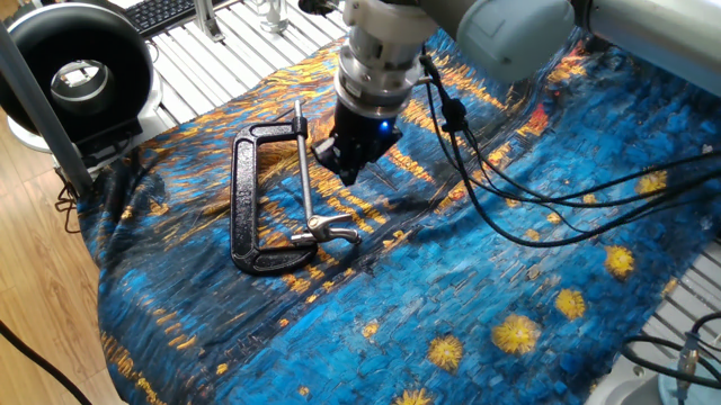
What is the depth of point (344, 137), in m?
0.622
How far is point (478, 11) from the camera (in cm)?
38.8
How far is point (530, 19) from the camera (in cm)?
37.0
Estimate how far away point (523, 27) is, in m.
0.372
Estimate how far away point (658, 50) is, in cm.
37.7
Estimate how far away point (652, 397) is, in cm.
57.0
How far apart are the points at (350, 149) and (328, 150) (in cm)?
2.8
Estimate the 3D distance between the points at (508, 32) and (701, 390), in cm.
43.4
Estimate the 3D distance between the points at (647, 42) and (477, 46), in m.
0.121
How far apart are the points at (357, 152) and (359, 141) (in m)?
0.022
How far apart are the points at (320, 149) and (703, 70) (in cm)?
39.5
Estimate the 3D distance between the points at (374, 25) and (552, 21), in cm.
17.4
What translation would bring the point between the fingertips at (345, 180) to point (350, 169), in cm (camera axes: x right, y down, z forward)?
0.9, -1.3, -4.4
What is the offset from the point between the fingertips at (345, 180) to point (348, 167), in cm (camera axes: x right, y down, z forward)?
0.6, -1.5, -5.0
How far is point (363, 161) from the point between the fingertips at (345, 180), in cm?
5.5
